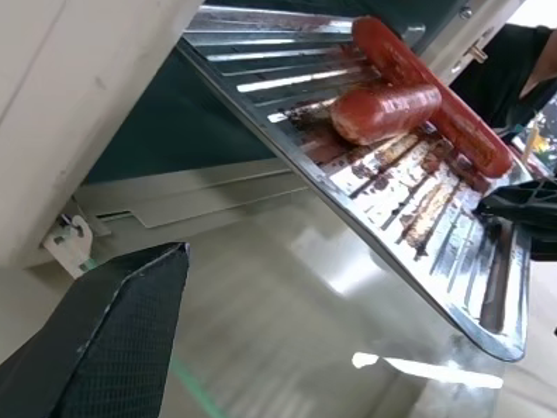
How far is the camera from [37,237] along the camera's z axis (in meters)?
0.171

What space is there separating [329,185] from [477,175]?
15.9 cm

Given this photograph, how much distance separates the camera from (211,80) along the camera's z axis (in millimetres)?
147

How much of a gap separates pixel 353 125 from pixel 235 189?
0.335ft

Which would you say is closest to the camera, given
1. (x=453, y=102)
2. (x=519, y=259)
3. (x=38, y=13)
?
(x=38, y=13)

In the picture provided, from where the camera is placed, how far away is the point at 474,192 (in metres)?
0.264

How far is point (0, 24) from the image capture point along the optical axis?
0.481ft

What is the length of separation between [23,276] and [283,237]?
146 millimetres

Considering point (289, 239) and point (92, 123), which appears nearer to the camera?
point (92, 123)

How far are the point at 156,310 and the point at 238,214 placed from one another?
203 millimetres

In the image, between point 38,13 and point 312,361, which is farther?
point 312,361

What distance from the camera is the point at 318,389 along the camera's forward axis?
0.789 ft

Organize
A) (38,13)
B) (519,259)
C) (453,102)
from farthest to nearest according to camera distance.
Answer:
(453,102)
(519,259)
(38,13)

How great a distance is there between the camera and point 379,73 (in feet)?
1.026

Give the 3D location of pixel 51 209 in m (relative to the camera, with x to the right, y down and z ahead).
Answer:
(-0.063, 0.000, 0.162)

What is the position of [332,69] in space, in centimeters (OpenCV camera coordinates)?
(2.7, -6.9, 27.6)

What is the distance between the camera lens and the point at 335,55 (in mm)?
291

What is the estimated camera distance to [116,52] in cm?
13.4

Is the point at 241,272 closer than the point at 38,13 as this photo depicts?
No

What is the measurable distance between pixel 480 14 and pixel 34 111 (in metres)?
0.339

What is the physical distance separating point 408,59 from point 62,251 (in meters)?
0.214

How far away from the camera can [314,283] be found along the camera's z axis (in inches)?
11.54

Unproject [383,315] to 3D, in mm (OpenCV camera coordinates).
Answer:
(60, 61, 312)
